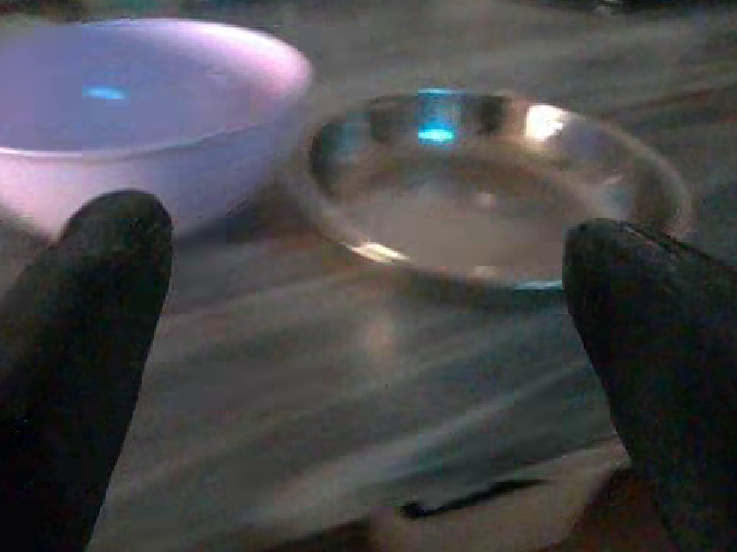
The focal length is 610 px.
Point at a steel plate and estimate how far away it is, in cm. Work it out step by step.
Pixel: (487, 187)
Endpoints: (294, 167), (689, 214)
Size in the image = √((689 - 294)² + (214 - 167)²) = 398 px
True size ≈ 16.0 cm
Depth = focal length × true size / size in the image = 610 × 16.0 / 398 = 24.5 cm
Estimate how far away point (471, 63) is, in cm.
44.2
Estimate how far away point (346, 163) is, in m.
0.285
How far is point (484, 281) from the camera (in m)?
0.218
